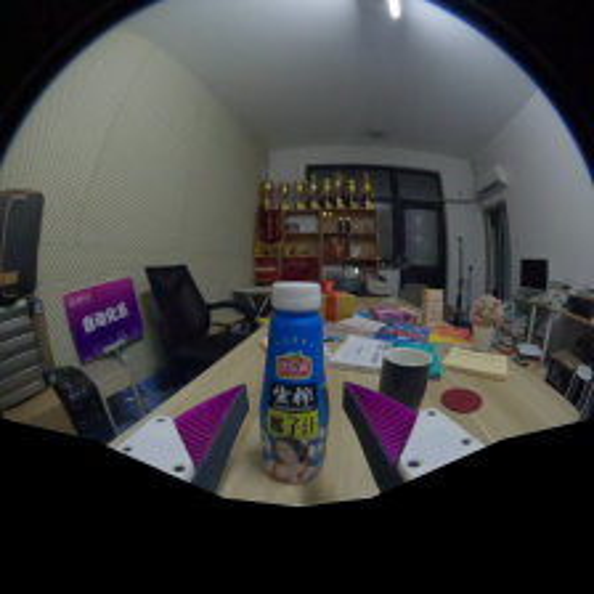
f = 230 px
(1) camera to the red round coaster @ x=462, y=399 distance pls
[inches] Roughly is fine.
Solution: It's about 12 inches away.
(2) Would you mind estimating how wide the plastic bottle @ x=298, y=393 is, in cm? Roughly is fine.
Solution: Somewhere near 5 centimeters.
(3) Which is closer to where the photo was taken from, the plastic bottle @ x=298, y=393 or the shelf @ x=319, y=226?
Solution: The plastic bottle, I think.
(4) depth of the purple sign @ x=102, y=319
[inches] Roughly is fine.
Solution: 37 inches or so.
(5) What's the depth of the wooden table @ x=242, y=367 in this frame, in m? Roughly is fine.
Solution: Estimated at 0.51 meters.
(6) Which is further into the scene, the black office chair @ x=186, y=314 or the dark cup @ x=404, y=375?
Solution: That's the black office chair.
